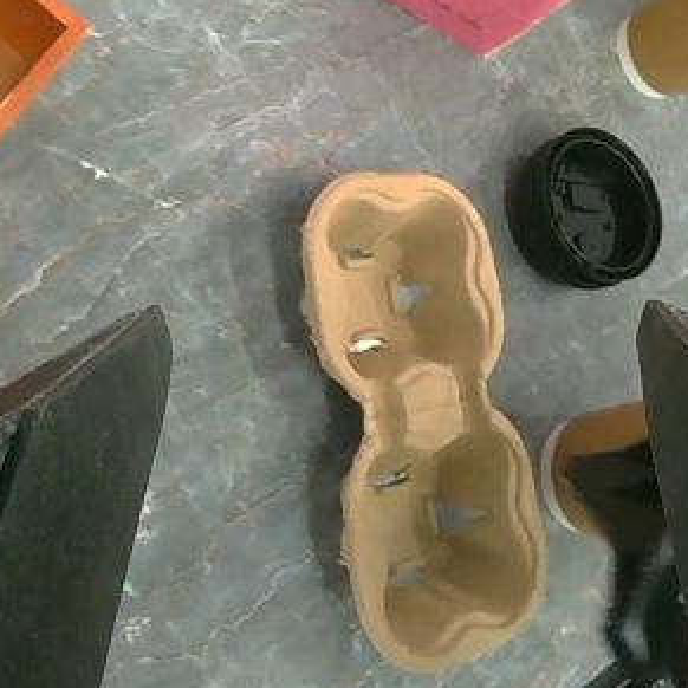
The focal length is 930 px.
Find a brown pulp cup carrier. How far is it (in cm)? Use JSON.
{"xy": [405, 294], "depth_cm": 46.8}
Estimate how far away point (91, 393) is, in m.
0.112
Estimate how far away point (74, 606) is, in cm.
10.7
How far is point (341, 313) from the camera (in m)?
0.401
